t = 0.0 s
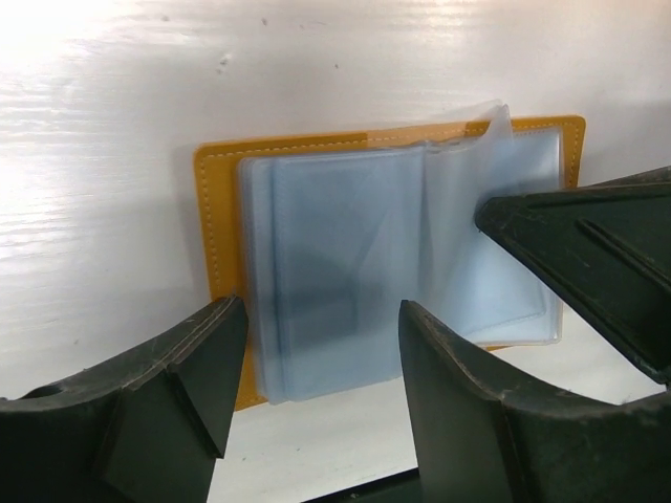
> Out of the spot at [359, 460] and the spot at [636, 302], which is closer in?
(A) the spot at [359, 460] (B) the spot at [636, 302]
(B)
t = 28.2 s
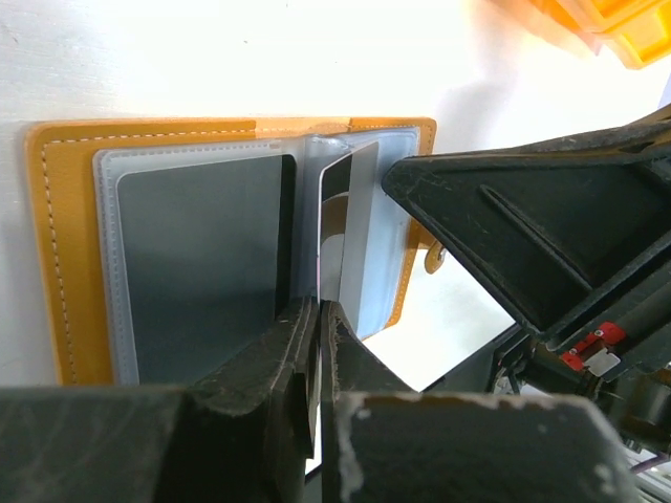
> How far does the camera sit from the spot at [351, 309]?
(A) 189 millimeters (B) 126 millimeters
(A)
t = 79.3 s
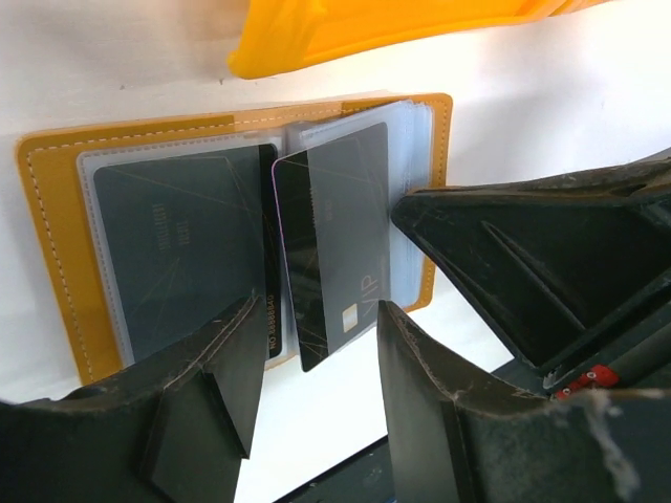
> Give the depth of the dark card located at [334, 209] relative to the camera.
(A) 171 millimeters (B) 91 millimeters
(A)
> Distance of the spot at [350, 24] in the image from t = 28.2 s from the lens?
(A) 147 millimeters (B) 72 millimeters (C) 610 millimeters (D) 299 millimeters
(A)
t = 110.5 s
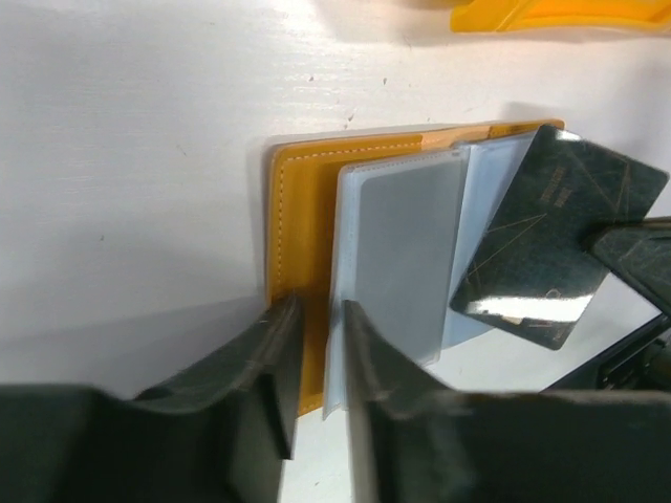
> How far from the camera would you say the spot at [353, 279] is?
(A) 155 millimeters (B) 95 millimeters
(A)
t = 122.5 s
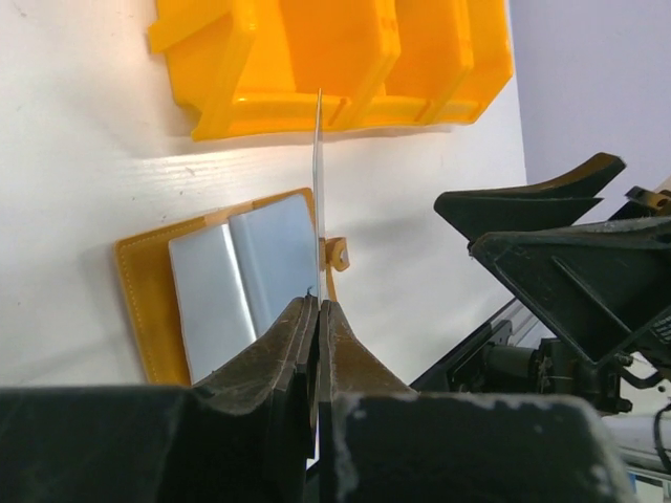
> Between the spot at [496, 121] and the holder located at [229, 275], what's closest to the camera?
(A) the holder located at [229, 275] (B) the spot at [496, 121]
(A)
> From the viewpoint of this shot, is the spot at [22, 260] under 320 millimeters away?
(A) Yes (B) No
(A)
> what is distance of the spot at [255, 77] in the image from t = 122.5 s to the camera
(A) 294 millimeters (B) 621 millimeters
(A)
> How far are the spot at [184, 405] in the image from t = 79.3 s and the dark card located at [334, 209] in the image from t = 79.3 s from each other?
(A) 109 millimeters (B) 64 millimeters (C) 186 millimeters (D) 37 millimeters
(A)
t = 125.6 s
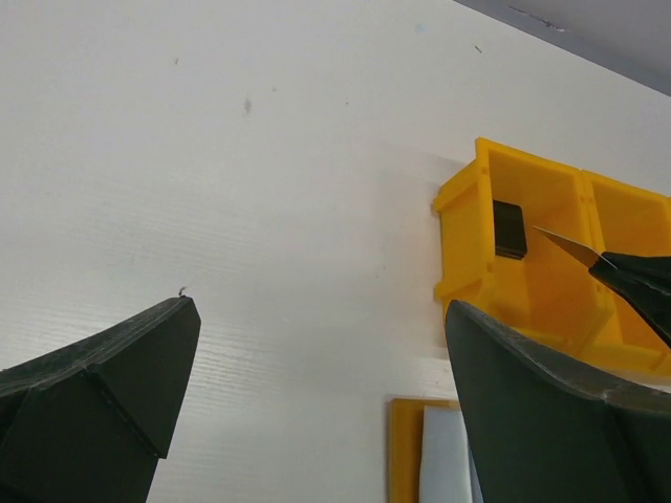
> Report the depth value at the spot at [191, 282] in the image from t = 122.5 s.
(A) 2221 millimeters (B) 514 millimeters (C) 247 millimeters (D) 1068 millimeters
(C)
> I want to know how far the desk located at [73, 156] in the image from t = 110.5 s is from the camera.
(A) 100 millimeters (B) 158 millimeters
(A)
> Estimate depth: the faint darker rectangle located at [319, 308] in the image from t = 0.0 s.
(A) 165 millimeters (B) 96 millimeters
(A)
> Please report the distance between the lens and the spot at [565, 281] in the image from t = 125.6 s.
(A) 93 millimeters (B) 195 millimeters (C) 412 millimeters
(C)
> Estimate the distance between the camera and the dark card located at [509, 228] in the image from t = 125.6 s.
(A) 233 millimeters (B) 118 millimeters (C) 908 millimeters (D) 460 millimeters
(D)
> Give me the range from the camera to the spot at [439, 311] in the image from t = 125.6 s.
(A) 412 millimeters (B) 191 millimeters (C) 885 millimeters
(A)
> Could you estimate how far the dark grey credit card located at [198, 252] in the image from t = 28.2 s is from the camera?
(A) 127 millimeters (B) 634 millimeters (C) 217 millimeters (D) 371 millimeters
(A)
